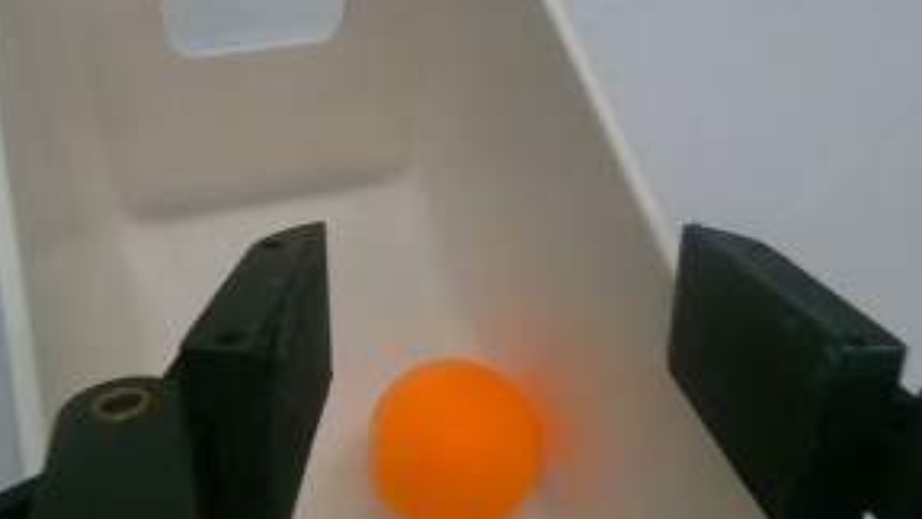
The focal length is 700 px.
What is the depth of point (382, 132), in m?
0.201
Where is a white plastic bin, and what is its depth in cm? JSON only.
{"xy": [507, 126], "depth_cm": 15.5}
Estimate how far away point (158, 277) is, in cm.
19.5
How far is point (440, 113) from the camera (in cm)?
18.8
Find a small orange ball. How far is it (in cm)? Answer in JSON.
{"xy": [452, 446], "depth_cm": 16.7}
